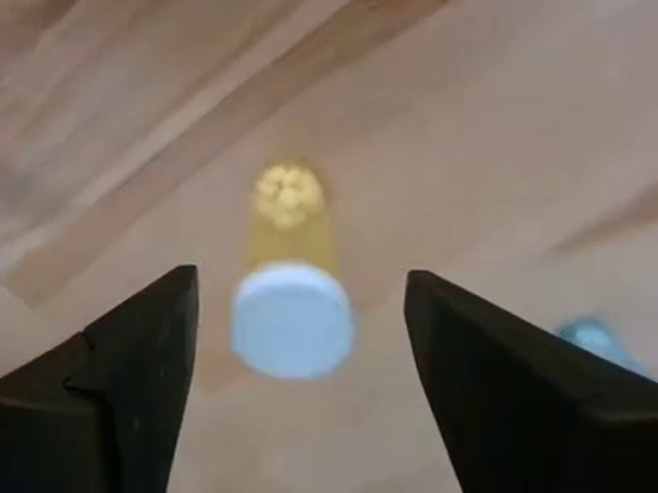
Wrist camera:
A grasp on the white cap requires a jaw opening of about 2.5 centimeters.
